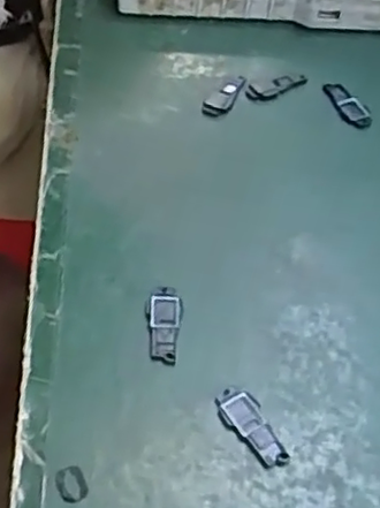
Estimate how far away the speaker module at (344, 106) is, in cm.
46.3
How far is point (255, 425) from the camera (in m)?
0.318
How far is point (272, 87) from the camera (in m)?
0.466
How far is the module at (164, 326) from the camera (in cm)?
35.0
